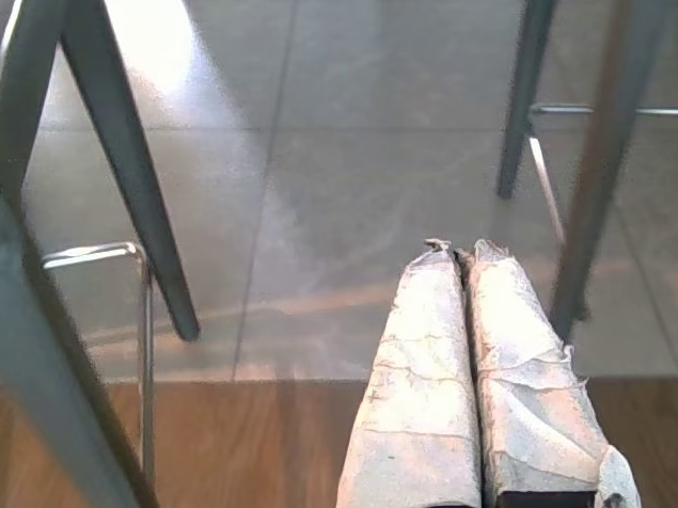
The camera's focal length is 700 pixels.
Estimate, in the real 3D scene, the distance from the point at (109, 480) to the point at (233, 65).
a: 119.3 cm
b: 59.5 cm
a

What's the camera's distance to the point at (109, 480)?
a: 43.8 cm
b: 29.6 cm
a

Depth of the point at (187, 194) from the viewer?
a: 48.8 cm
b: 76.2 cm
c: 119.1 cm
c

Estimate the distance between the camera and the point at (652, 437).
a: 80.5 cm
b: 41.1 cm
a

which is deeper the point at (173, 445) or the point at (675, 232)
a: the point at (173, 445)
b: the point at (675, 232)
b

